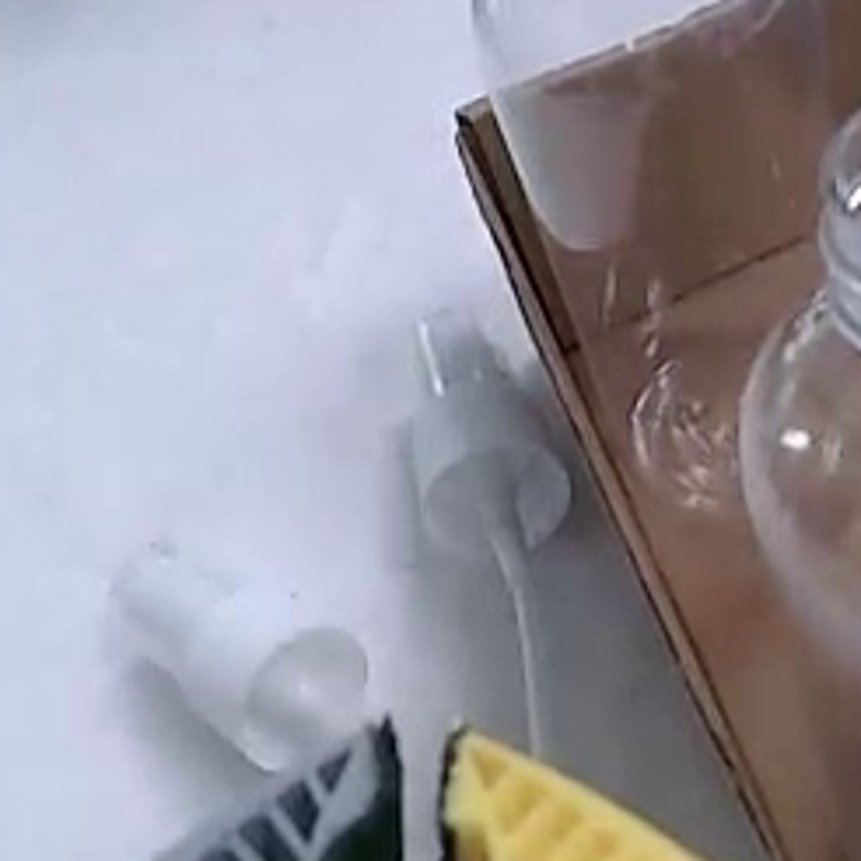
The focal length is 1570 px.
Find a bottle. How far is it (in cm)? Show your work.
Position in the image: (649, 36)
Endpoints: (516, 163), (822, 63)
Apparent size = √((822 - 516)² + (163 - 63)²) = 322 px
Real size ≈ 4.1 cm
Depth = focal length · real size / apparent size = 1570 · 4.1 / 322 = 20.0 cm
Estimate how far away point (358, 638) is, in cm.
24.2
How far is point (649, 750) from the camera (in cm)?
21.7
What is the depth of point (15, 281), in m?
0.326
